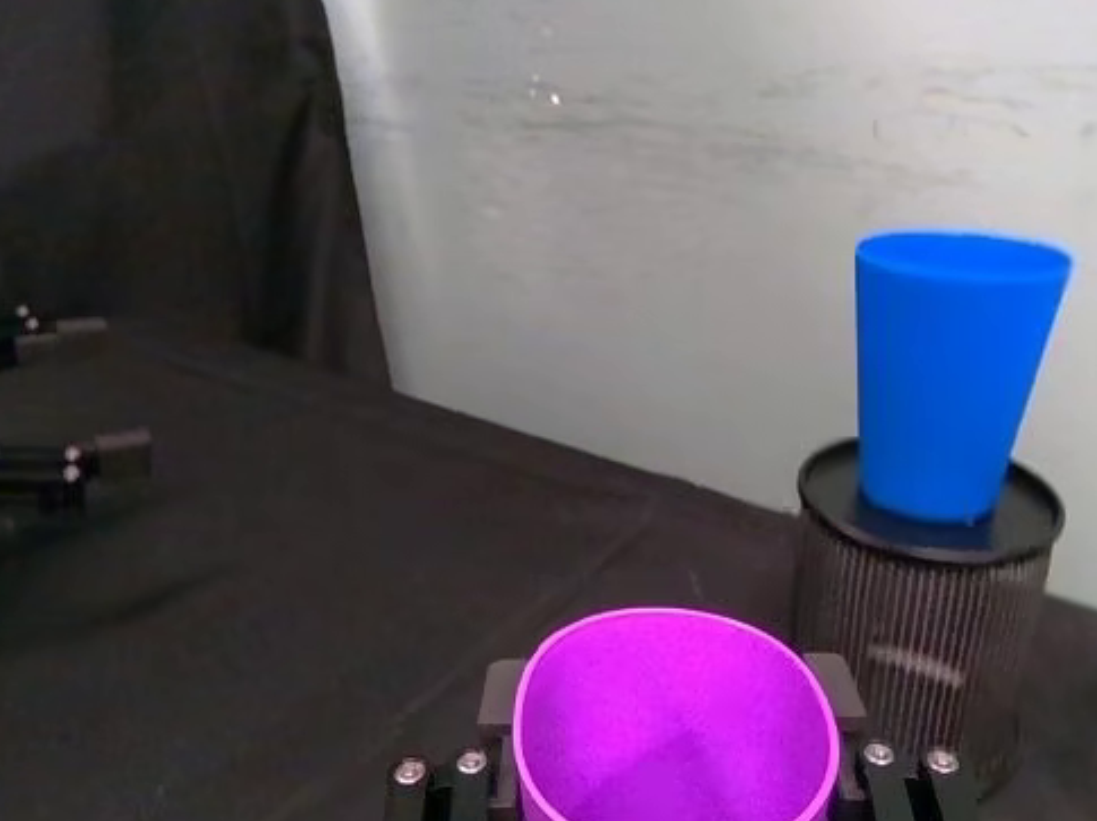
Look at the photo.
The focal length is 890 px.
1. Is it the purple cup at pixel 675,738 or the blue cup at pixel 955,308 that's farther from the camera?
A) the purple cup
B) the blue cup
B
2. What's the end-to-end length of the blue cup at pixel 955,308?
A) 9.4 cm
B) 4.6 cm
A
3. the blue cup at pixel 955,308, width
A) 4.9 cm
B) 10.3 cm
A
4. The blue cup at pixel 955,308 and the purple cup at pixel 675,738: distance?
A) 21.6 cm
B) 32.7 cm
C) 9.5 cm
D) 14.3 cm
D
